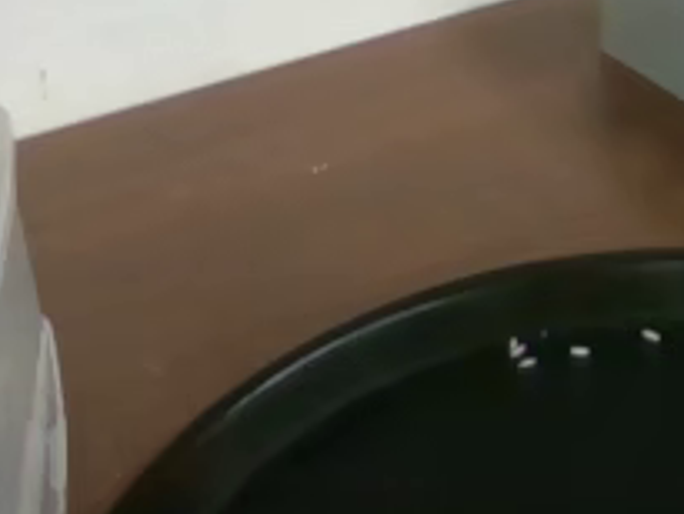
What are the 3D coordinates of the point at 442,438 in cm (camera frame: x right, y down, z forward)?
(3.3, 5.9, 35.8)

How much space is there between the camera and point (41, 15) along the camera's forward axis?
0.595 m

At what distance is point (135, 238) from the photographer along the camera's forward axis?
0.509 metres

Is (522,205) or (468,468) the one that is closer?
(468,468)

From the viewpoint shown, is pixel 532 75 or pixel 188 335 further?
pixel 532 75

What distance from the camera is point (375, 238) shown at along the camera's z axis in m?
0.484

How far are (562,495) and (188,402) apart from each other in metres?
0.144

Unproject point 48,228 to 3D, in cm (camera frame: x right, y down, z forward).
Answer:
(-14.1, -1.4, 52.5)

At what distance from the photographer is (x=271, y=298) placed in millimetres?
452

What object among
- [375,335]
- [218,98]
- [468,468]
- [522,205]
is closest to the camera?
[468,468]

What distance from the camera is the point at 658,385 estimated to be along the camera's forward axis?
14.49 inches

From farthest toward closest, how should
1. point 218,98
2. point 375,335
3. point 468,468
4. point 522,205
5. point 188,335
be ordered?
point 218,98, point 522,205, point 188,335, point 375,335, point 468,468

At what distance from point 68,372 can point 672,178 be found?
280 millimetres

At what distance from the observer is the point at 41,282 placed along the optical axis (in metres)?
0.487

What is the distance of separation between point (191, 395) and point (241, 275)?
0.079 metres

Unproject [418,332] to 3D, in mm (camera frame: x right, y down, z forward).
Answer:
(27, 26, 387)

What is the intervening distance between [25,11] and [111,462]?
309 millimetres

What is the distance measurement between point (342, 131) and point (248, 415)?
0.832ft

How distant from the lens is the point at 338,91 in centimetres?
62.4

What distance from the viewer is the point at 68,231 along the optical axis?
519mm

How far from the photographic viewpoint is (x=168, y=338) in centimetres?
43.8

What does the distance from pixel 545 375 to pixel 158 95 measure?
0.348 m

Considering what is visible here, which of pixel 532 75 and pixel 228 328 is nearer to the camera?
pixel 228 328
